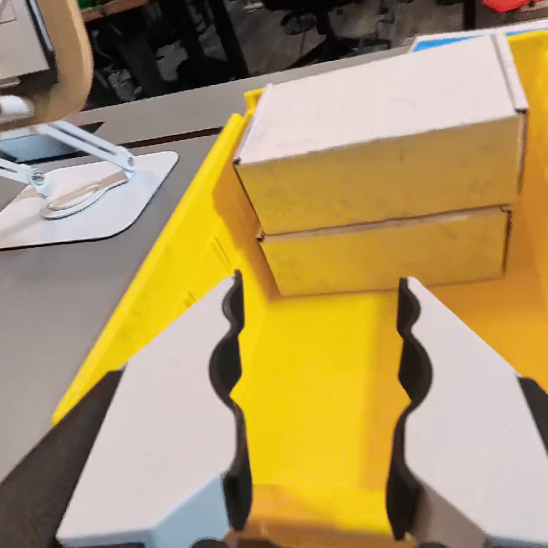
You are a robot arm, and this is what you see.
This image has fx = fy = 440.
Input: The spot at pixel (44, 304) or the spot at pixel (273, 518): which one is farther away from the camera?
Output: spot at pixel (44, 304)
Input: From the camera's point of view, how much farther is the spot at pixel (305, 281) than the spot at pixel (540, 504) in m? Number only.
Output: 0.25
Input: Now determine: the spot at pixel (279, 180) or the spot at pixel (503, 151), which is farther from the camera?
Output: spot at pixel (279, 180)
Input: I'd like the distance from the camera to the spot at pixel (206, 13). Report lengths in m. Number only.
Output: 3.63
